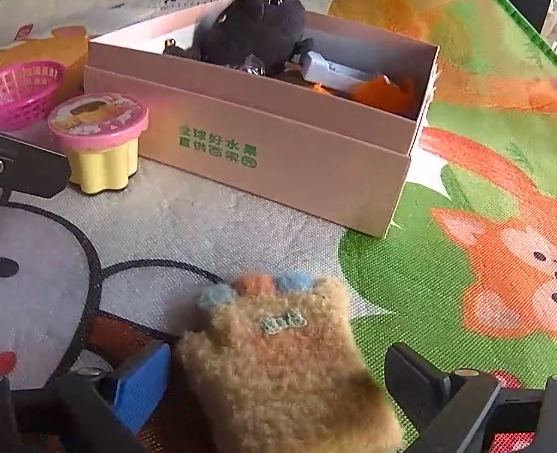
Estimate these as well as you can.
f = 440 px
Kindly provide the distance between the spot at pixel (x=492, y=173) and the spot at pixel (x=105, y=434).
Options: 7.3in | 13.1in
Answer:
13.1in
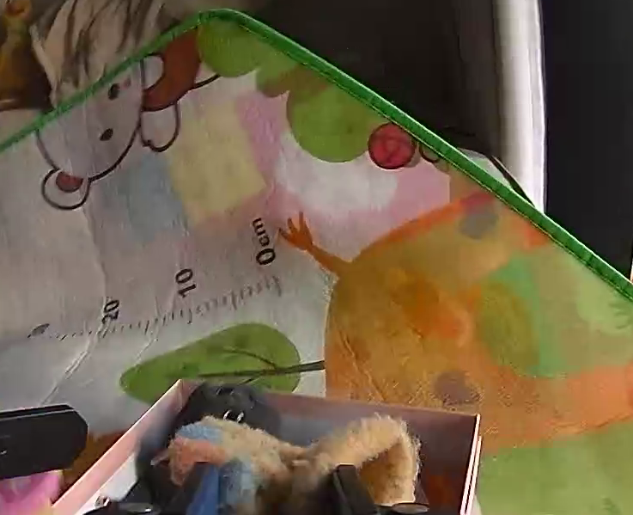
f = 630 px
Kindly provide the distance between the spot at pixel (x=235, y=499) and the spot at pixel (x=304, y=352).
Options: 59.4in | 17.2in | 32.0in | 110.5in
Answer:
17.2in
